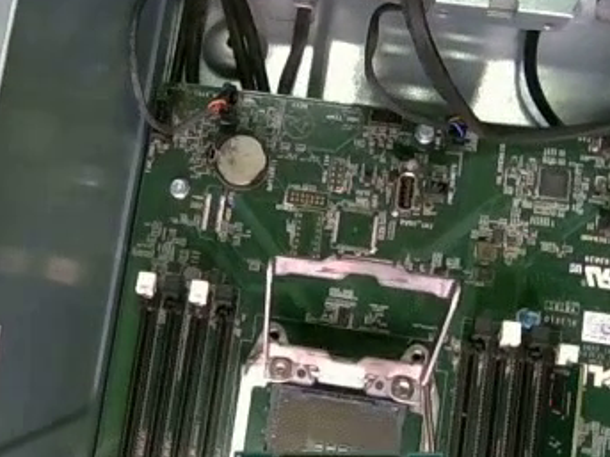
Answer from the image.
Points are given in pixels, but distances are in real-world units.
How far would I have to move to get from point column 335, row 283 to point column 436, row 272 in a straight line? A rough figure will do. Write numbers in words. Forty millimetres
How much distance lies between point column 379, row 72 and point column 600, row 66, point to point? A rough figure will do. Write numbers in words. Ninety-two millimetres
How far off is point column 184, row 84 from whoever took this picture? A rough figure will do. Write numbers in words. Two hundred eighty millimetres
In the actual world, point column 575, row 272 is how far from point column 184, row 84? A rough figure will do. Write numbers in words. One hundred seventy millimetres
Say the depth of point column 600, row 66. A rough figure will do. Write numbers in words. Three hundred two millimetres
does the camera sit more than 100 millimetres from point column 335, row 283 Yes
Depth reading at point column 214, row 274? A rough figure will do. Write numbers in words. Two hundred seventy-six millimetres
I'd like the distance from the camera to point column 436, row 272. A rough figure will do. Write numbers in words. Two hundred eighty millimetres
